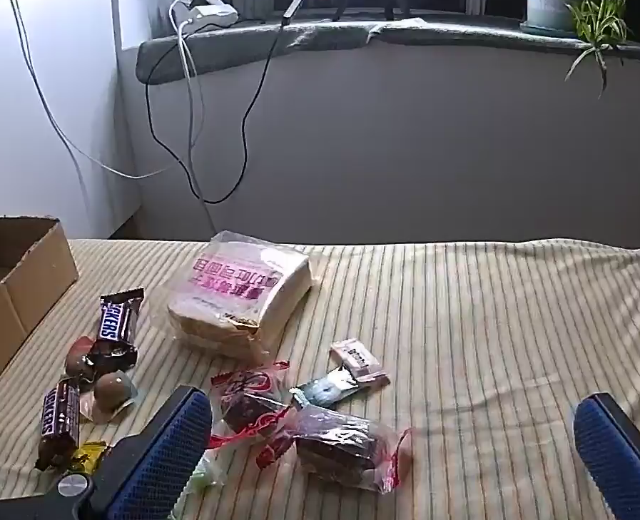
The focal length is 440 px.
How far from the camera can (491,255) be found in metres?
0.379

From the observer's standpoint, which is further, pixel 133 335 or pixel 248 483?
pixel 133 335

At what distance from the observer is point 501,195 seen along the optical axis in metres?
0.689

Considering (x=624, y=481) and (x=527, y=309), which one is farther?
(x=527, y=309)

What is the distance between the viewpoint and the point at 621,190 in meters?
0.631

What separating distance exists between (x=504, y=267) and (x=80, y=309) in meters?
0.386

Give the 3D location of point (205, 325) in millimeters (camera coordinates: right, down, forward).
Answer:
(-79, 44, 293)

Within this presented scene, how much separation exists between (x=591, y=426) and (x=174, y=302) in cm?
28.4

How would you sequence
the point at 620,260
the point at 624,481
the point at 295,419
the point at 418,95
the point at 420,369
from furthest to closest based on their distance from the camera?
the point at 418,95
the point at 620,260
the point at 420,369
the point at 295,419
the point at 624,481

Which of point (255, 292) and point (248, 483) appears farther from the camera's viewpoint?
point (255, 292)

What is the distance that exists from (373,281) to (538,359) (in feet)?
0.492

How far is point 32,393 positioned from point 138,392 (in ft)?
0.331

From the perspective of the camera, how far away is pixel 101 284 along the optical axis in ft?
1.295

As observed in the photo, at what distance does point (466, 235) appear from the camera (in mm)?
739

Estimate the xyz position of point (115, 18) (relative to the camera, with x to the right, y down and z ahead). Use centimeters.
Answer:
(-39.1, -43.3, 65.5)

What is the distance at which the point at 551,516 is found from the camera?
0.175 m

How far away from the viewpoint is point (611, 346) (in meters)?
0.272

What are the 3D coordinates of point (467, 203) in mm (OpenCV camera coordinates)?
(247, -97, 709)

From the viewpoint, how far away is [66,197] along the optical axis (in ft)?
2.073

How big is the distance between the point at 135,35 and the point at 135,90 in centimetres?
12.1

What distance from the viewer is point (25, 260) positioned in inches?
12.66

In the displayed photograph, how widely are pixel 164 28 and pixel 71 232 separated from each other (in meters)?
0.468

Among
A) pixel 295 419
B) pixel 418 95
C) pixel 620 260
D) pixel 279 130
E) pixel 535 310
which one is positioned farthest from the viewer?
pixel 279 130
